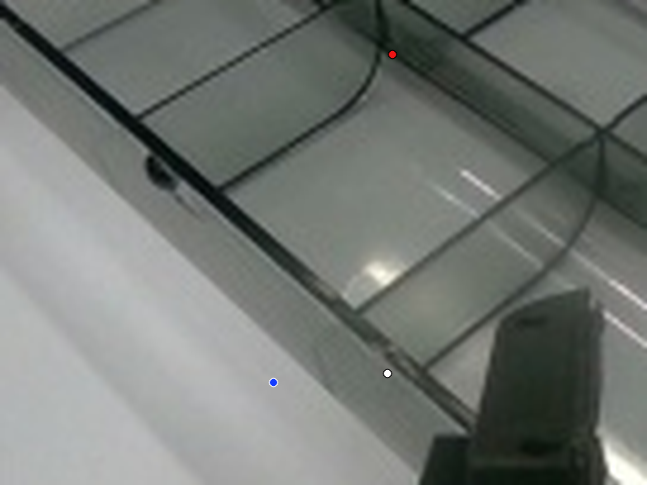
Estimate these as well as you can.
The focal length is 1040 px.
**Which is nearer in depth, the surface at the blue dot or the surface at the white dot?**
The surface at the white dot

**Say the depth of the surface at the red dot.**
214 mm

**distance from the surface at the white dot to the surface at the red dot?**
117 mm

